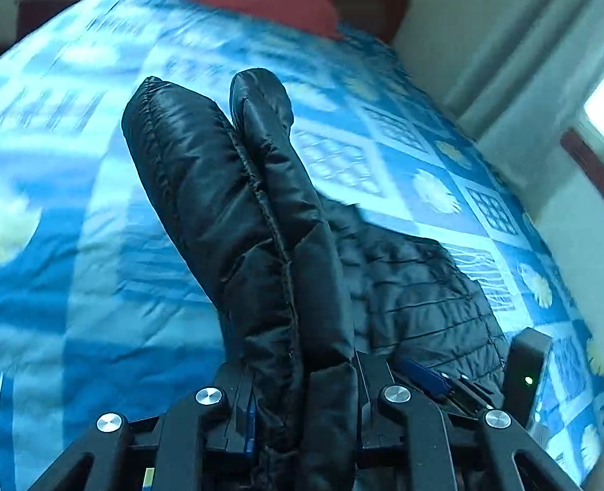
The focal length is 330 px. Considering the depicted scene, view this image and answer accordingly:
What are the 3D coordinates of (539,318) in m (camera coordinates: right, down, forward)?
(0.516, 0.156, 0.574)

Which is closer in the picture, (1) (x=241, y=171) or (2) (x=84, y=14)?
(1) (x=241, y=171)

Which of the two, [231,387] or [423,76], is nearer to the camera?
[231,387]

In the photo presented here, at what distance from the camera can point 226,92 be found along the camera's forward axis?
581 millimetres

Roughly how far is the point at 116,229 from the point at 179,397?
0.586 ft

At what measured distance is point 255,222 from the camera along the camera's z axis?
107 mm

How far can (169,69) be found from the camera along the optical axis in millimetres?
559

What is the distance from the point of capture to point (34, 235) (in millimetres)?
250

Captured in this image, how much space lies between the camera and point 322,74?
0.863 metres

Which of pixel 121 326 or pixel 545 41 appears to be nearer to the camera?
pixel 121 326

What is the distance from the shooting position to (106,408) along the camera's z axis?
20.5 centimetres

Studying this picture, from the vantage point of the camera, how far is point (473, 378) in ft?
1.115

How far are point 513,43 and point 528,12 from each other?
143mm

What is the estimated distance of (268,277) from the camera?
0.331 ft

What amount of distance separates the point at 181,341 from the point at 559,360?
0.719 m

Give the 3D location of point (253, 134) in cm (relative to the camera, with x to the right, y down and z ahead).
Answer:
(-1.9, -4.2, 12.2)

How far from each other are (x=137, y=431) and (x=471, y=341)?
40.7cm

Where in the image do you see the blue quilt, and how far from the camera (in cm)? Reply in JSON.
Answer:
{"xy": [29, 266], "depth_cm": 23.1}
